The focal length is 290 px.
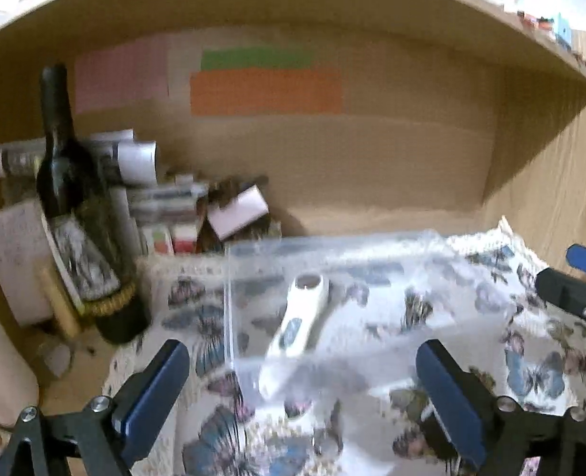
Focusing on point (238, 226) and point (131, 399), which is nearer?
point (131, 399)

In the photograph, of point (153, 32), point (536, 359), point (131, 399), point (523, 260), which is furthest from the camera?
point (523, 260)

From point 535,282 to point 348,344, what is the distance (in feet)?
0.633

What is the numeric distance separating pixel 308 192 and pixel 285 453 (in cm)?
35.0

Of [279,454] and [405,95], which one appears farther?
[405,95]

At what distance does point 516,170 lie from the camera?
1.282ft

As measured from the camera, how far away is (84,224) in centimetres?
20.4

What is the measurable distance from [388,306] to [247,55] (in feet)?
1.194

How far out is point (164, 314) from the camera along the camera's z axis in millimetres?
298

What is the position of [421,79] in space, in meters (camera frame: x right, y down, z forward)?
(0.193, -0.249, 0.372)

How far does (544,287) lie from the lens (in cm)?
11.3

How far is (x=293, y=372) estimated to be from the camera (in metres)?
0.185

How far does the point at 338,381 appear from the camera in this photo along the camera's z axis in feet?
0.670

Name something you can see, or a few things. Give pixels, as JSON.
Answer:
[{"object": "clear plastic box", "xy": [350, 297]}]

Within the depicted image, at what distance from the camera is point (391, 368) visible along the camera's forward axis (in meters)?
0.211

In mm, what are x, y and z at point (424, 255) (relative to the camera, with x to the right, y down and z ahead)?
(176, 21, 361)

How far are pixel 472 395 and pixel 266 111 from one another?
1.261 ft

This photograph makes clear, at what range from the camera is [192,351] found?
0.259 m
